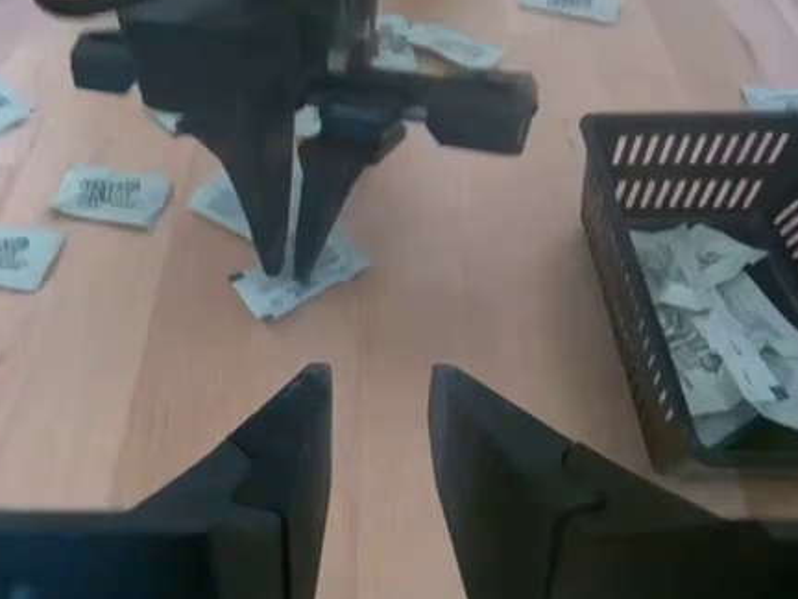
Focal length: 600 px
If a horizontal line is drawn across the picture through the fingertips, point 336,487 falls below it.
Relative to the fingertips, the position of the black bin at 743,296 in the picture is higher.
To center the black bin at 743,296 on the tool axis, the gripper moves 0.167m to the right and 0.028m down.
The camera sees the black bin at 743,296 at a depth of 0.250m.
